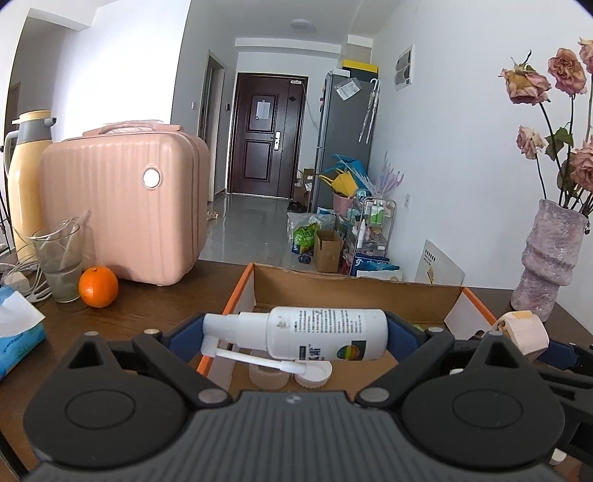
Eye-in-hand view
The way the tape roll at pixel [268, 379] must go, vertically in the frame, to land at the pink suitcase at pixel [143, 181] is up.
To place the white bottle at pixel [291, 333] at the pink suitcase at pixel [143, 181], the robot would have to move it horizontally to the left in the image.
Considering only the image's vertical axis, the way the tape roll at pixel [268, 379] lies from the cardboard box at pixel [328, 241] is down.
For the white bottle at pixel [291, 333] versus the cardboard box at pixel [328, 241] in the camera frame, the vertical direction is down.
